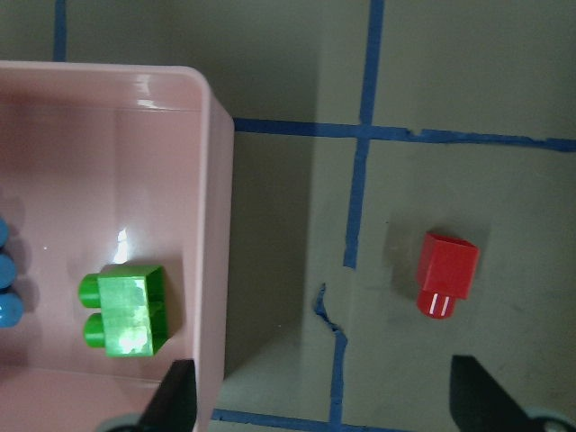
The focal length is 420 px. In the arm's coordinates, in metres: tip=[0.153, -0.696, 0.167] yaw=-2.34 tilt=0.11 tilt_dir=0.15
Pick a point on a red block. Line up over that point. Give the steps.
Red block: pixel (448, 258)
Going straight down, the gripper lands at: (324, 279)
Gap right in the image ≈ 0.085 m
Gap up in the image ≈ 0.021 m
Image right, in the arm's axes = (cos(yaw), sin(yaw)) = (cos(-2.34), sin(-2.34)) = (-0.696, -0.718)
Image up, in the arm's axes = (-sin(yaw), cos(yaw)) = (0.718, -0.696)
Move = gap right × image right + gap up × image up = 0.085 × (-0.696, -0.718) + 0.021 × (0.718, -0.696) = (-0.044, -0.076) m
New position = tip + move = (0.153, -0.696) + (-0.044, -0.076) = (0.109, -0.772) m
Distance to move = √((-0.044)² + (-0.076)²) = 0.088 m
Lined up before moving (within 0.02 m)? 0.088 ≥ 0.02, so no
